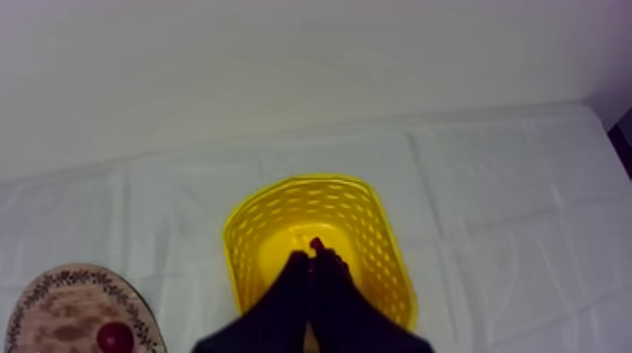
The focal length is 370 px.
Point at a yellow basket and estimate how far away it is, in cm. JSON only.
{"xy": [323, 206], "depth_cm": 44.8}
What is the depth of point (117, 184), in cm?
50.8
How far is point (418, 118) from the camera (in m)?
0.581
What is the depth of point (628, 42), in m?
0.496
